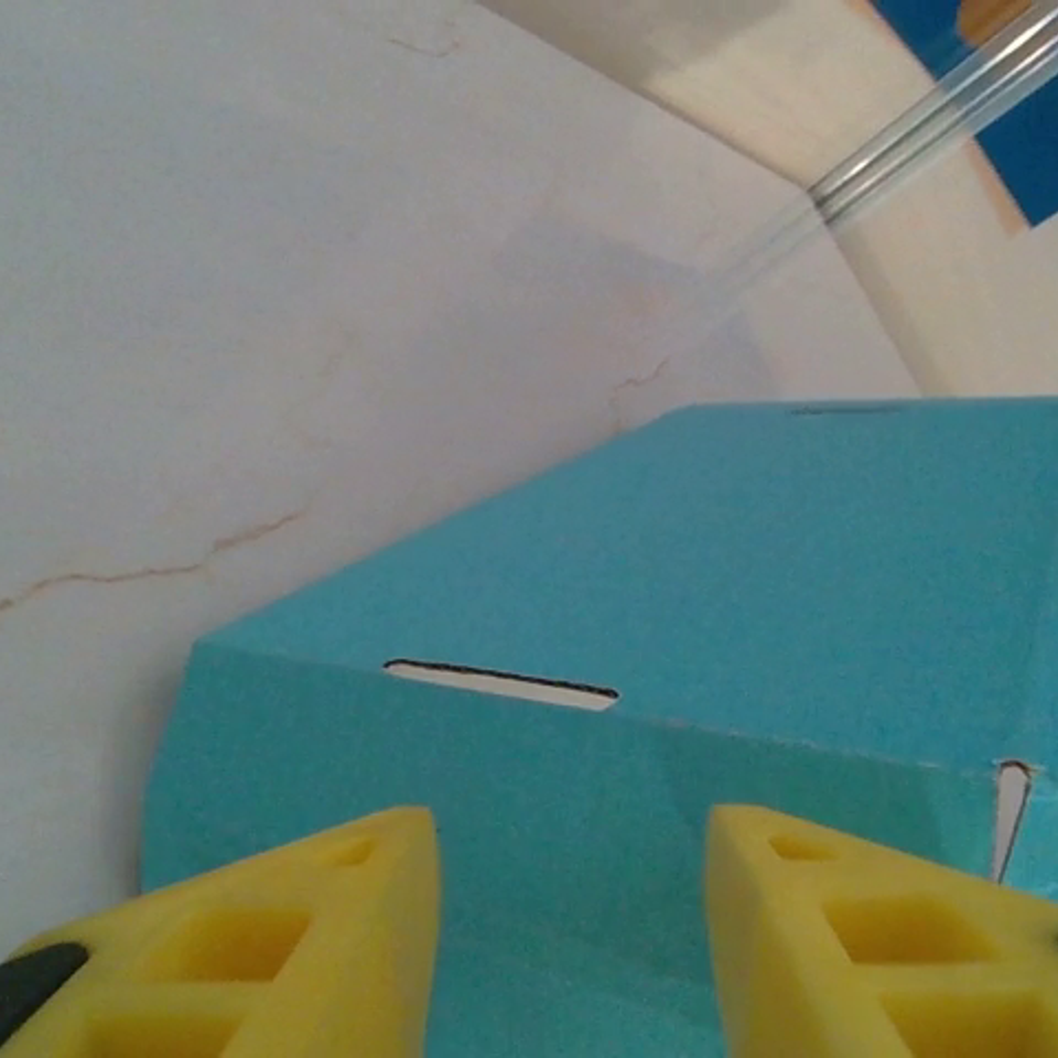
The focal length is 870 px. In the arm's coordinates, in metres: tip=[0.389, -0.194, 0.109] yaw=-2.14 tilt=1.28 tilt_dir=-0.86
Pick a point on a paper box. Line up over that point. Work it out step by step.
Paper box: pixel (836, 607)
Going straight down, the gripper lands at: (192, 1001)
Gap right in the image ≈ 0.040 m
Gap up in the image ≈ 0.043 m
Image right, in the arm's axes = (cos(yaw), sin(yaw)) = (cos(-2.14), sin(-2.14)) = (-0.539, -0.842)
Image up, in the arm's axes = (-sin(yaw), cos(yaw)) = (0.842, -0.539)
Move = gap right × image right + gap up × image up = 0.040 × (-0.539, -0.842) + 0.043 × (0.842, -0.539) = (0.015, -0.057) m
New position = tip + move = (0.389, -0.194) + (0.015, -0.057) = (0.404, -0.251) m
Length of the move = √(0.015² + (-0.057)²) = 0.059 m
Already lined up (within 0.02 m)? 0.059 ≥ 0.02, so no
